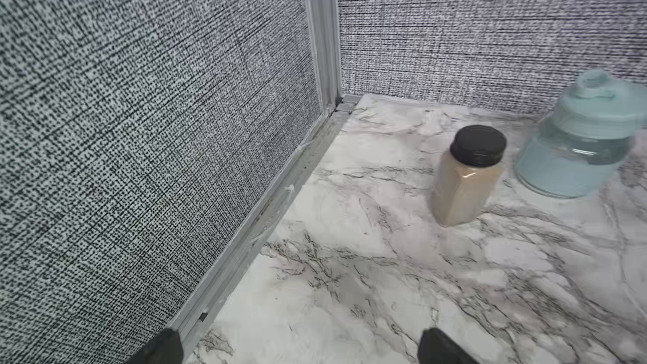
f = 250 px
**Question:** How far are the tips of the gripper jaws from the teal lidded jar located at x=582, y=143? Give it in m. Round it.
**Answer:** 0.33 meters

